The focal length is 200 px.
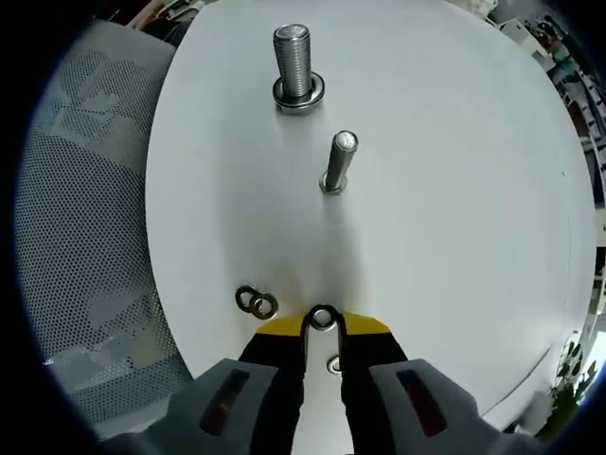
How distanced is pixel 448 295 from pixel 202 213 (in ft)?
0.639

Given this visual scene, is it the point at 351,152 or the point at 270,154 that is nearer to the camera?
the point at 351,152

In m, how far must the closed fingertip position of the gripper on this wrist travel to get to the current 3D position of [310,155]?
0.104

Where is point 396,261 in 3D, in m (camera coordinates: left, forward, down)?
(-0.054, 0.125, 0.023)

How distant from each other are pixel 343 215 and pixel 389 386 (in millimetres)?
100

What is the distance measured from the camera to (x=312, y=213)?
127 millimetres

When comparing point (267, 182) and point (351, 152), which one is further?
point (267, 182)

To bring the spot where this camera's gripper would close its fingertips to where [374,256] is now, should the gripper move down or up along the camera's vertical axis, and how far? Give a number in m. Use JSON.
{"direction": "up", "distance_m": 0.036}

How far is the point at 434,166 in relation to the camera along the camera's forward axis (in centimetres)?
12.8

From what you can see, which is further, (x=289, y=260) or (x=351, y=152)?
(x=289, y=260)

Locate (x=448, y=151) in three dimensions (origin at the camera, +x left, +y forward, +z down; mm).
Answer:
(-109, 129, -62)

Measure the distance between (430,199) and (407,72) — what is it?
0.421ft

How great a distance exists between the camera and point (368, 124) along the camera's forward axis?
0.425 ft

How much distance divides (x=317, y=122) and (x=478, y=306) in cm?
20.5

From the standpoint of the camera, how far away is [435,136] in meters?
0.130

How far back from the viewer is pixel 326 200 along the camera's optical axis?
0.417ft

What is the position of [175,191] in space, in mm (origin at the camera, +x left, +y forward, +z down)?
(111, 128, -28)

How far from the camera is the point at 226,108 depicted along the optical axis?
13.1cm

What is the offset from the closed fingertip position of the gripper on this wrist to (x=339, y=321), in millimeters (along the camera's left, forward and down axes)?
(-3, -19, 0)

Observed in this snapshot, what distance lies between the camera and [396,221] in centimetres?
12.6

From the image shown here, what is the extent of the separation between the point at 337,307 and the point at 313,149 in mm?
107

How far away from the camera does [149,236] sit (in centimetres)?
12.6

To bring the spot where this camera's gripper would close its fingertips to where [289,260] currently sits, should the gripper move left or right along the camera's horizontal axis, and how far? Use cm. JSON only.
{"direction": "left", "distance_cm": 2.8}

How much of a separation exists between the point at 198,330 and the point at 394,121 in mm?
224

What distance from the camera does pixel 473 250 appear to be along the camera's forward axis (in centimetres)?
12.5
